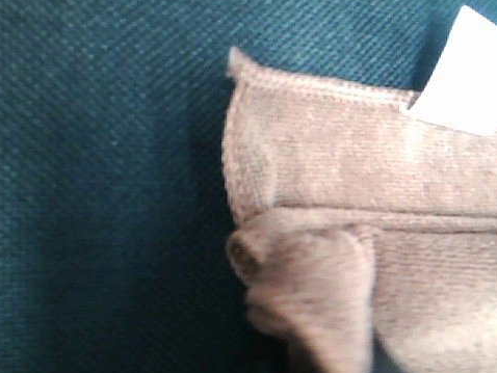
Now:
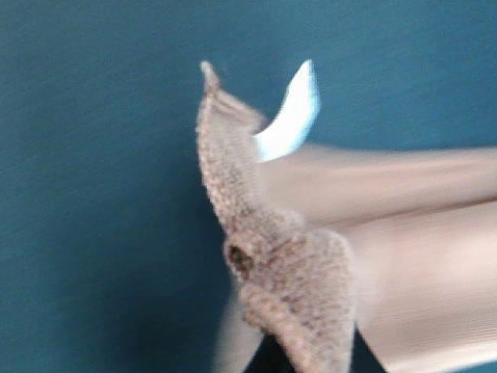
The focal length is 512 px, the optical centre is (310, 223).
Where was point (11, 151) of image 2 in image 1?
out of view
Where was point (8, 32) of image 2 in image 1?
out of view
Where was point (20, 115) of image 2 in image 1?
out of view
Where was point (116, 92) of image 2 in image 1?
out of view
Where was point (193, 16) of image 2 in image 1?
out of view
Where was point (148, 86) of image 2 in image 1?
out of view
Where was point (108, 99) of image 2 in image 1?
out of view
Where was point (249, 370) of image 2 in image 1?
on the gripper
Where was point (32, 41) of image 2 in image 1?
out of view
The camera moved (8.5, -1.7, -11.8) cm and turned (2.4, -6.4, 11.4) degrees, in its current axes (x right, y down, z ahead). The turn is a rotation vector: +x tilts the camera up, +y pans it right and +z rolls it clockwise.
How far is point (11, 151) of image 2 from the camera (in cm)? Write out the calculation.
In image 1: out of view, so can't triangulate
Depth ≈ 23.1 cm
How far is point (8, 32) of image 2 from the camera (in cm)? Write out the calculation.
In image 1: out of view, so can't triangulate
Depth ≈ 23.7 cm
